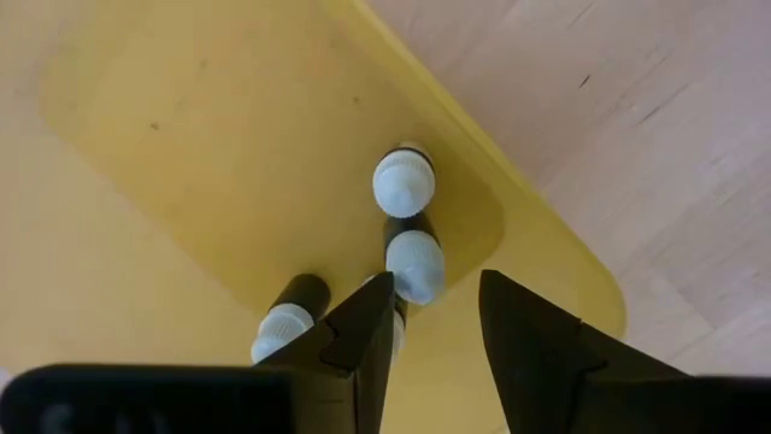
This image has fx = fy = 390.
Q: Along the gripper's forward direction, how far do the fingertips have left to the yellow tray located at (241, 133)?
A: 1.8 in.
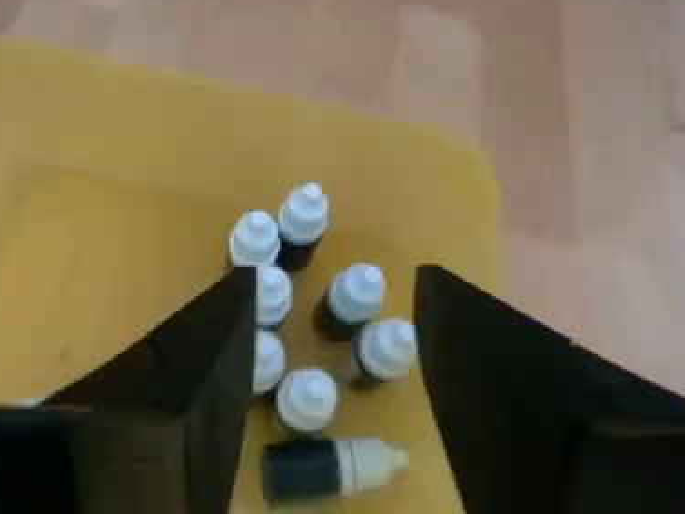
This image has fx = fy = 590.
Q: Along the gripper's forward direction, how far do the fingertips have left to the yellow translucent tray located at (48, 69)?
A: 4.7 in.
